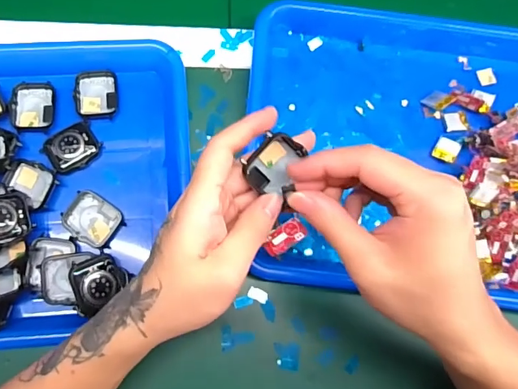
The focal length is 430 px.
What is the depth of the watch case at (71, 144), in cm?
37.1
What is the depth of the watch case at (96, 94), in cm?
38.8
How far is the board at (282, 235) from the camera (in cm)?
27.7
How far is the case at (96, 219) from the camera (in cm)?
36.0
